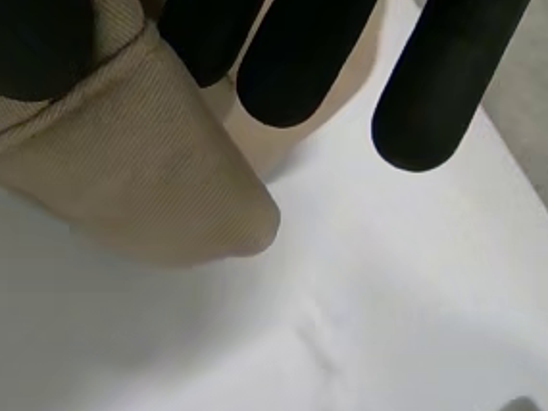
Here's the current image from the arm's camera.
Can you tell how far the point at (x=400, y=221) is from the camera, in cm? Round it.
approx. 31 cm
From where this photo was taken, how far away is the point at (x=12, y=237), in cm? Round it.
approx. 15 cm
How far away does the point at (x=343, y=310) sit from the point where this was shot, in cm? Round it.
approx. 24 cm
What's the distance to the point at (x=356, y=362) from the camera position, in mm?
approx. 227 mm
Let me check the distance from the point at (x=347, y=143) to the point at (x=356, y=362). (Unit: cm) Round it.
approx. 11 cm
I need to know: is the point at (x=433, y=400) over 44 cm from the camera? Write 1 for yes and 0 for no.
0
